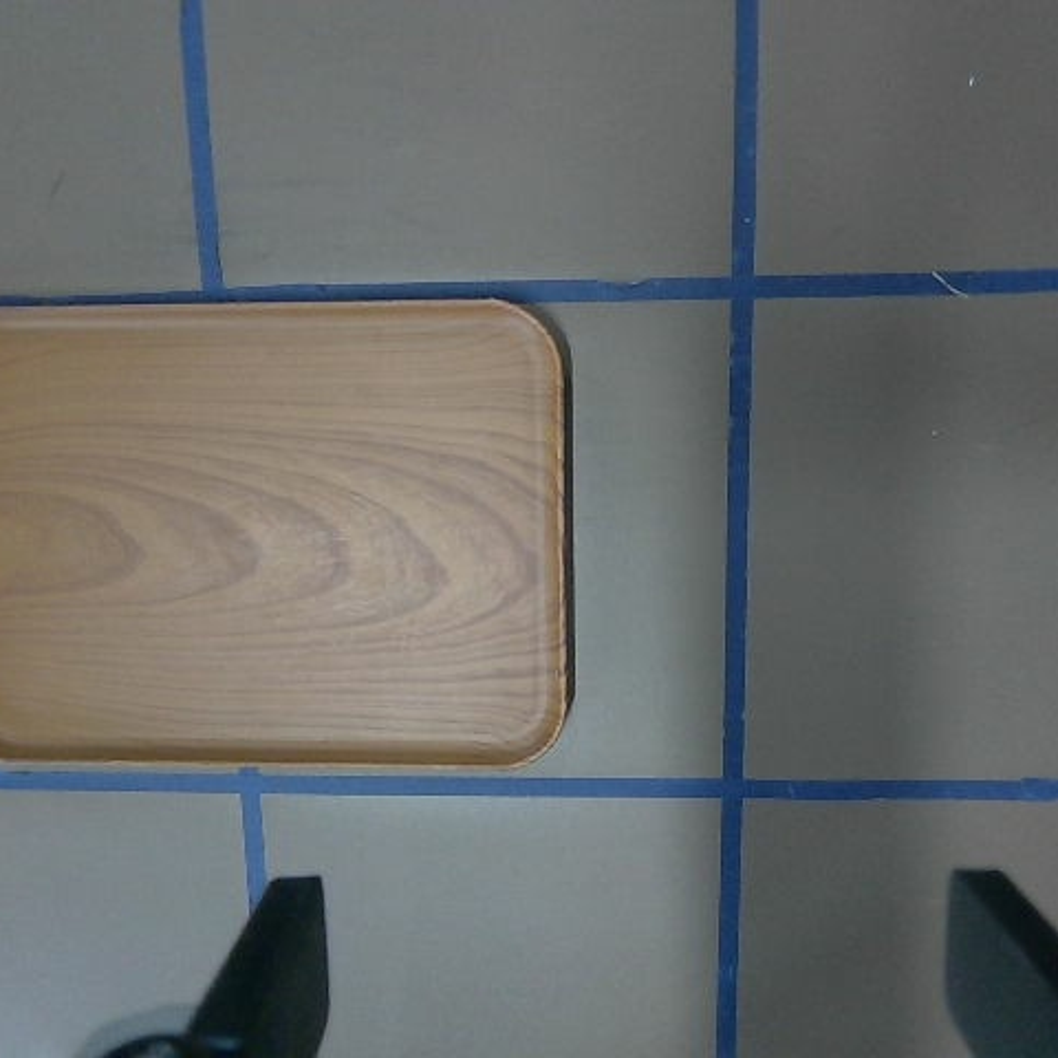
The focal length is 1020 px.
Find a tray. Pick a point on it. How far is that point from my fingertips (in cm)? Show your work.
Where the fingertips would meet: at (629, 899), depth ≈ 16.0 cm
Tray: at (247, 534), depth ≈ 49.3 cm
Forward = object depth - fingertip depth = 49.3 - 16.0 = 33.3 cm
Right of the fingertips ≈ -15.8 cm
Down from the fingertips ≈ -5.7 cm
Distance = √(forward² + right² + down²) = √(33.3² + (-15.8)² + (-5.7)²) = 37.3 cm
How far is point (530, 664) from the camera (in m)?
0.497
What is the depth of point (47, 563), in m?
0.501
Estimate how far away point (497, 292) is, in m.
0.467
